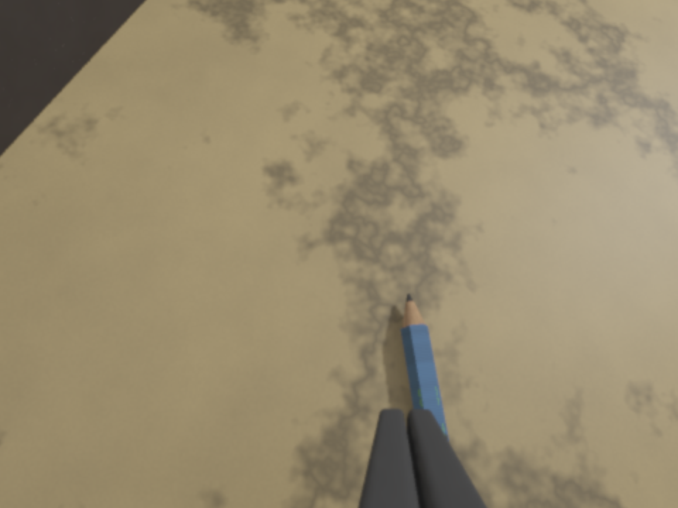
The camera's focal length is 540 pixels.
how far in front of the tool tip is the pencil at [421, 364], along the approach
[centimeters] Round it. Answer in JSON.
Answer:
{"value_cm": 4}
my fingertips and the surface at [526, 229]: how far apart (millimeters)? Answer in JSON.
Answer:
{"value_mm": 98}
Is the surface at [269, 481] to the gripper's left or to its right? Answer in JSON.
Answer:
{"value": "left"}
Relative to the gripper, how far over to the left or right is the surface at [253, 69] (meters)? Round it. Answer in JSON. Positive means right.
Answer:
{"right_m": -0.05}
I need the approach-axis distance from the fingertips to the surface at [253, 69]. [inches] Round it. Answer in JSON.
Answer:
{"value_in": 4}
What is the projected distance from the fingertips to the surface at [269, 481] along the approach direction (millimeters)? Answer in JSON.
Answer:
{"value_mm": 27}
